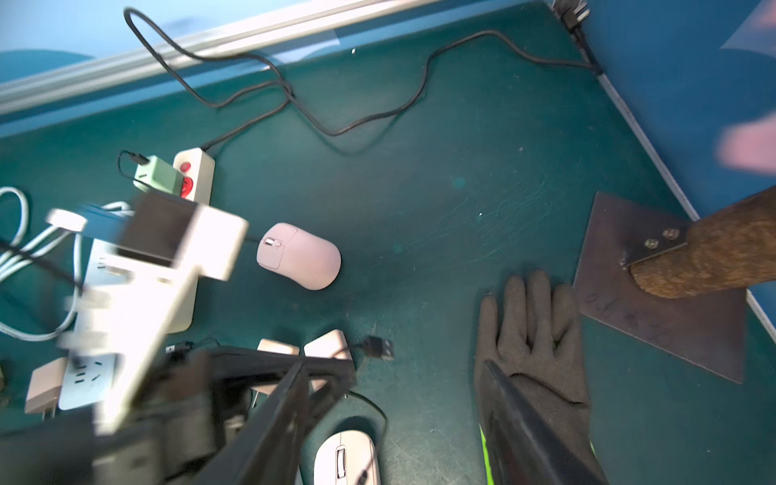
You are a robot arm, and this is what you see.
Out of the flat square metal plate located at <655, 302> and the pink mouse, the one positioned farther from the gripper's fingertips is the flat square metal plate.
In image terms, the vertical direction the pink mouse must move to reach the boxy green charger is up.
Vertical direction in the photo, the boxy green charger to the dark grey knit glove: down.
